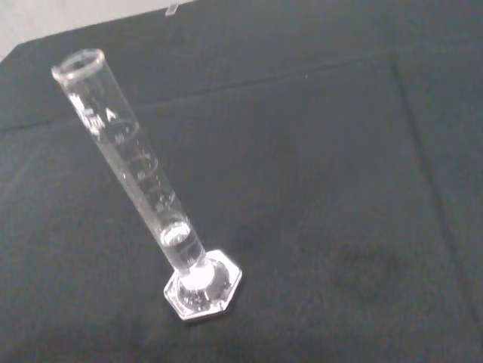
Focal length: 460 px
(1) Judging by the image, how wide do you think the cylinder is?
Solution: about 2.5 cm
